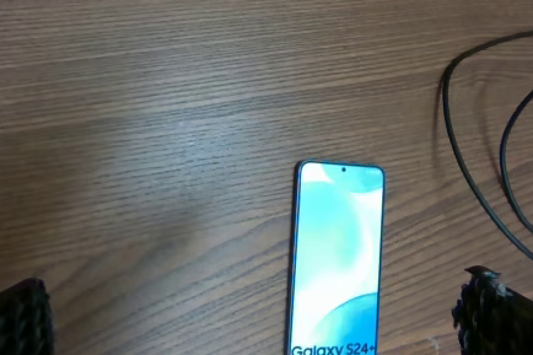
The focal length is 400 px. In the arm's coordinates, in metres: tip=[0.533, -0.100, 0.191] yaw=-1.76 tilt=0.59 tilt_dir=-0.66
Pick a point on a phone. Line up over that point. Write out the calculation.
Phone: at (338, 197)
Going straight down, the gripper lands at: (162, 222)
Offset right in the image ≈ 0.132 m
Offset up in the image ≈ 0.018 m
Image right, in the arm's axes = (cos(yaw), sin(yaw)) = (cos(-1.76), sin(-1.76)) = (-0.188, -0.982)
Image up, in the arm's axes = (-sin(yaw), cos(yaw)) = (0.982, -0.188)
Move = offset right · image right + offset up · image up = 0.132 · (-0.188, -0.982) + 0.018 · (0.982, -0.188) = (-0.007, -0.133) m
New position = tip + move = (0.533, -0.100) + (-0.007, -0.133) = (0.526, -0.233) m
Distance to move = √((-0.007)² + (-0.133)²) = 0.133 m
Lined up to begin with (within 0.02 m)? 0.133 ≥ 0.02, so no
